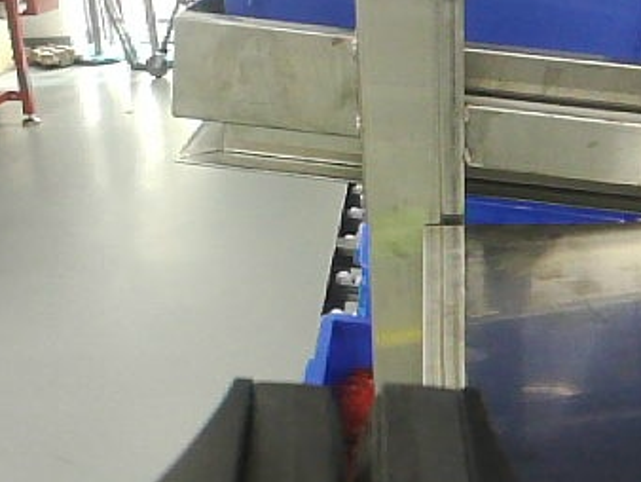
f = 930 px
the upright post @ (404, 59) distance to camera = 0.55 m
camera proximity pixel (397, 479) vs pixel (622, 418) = pixel (397, 479)
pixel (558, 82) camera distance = 0.60 m
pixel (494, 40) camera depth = 0.67 m
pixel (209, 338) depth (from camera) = 1.92 m
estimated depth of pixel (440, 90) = 0.56 m
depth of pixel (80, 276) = 2.24 m
